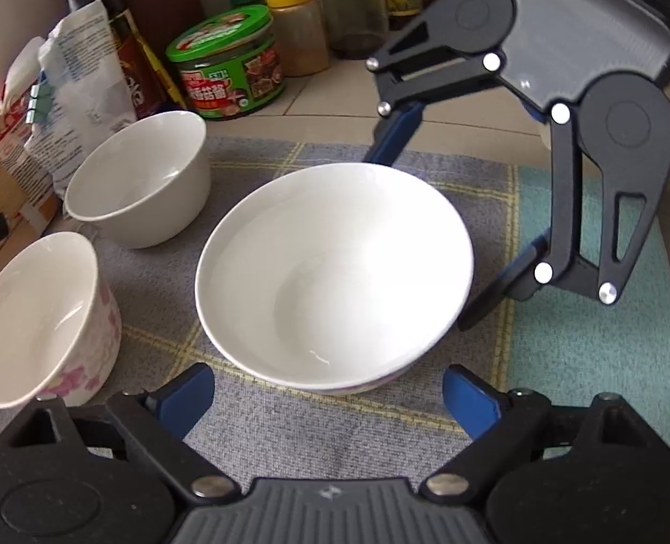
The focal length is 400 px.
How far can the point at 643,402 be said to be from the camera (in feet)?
0.477

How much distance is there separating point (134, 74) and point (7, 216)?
17.6 cm

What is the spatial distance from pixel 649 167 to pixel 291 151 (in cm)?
24.1

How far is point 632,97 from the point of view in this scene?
10.7 centimetres

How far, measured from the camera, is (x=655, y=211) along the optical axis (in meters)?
0.108

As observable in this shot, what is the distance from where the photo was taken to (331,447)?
164 millimetres

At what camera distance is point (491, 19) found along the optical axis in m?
0.144

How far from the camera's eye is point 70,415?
81 mm

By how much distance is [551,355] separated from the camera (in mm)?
172

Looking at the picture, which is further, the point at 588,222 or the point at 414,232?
the point at 588,222

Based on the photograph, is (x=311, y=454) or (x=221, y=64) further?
(x=221, y=64)

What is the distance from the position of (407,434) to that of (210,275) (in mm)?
109

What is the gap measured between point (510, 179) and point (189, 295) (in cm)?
21.7

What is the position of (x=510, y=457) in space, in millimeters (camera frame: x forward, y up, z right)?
(68, -37, 35)

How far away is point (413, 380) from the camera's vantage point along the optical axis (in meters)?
0.176

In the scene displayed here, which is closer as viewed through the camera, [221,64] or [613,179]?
[613,179]

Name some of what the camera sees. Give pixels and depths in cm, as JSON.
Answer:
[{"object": "big bowl", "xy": [335, 273], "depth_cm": 20.4}, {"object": "flower bowl", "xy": [39, 321], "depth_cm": 20.5}, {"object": "paper bag", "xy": [77, 74], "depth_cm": 25.6}, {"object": "plain bowl", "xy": [141, 177], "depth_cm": 27.9}, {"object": "green tub", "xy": [227, 61], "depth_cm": 29.9}, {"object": "gray mat", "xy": [280, 429], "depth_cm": 17.2}]

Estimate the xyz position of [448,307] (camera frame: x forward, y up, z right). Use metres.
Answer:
(0.144, -0.013, 0.042)
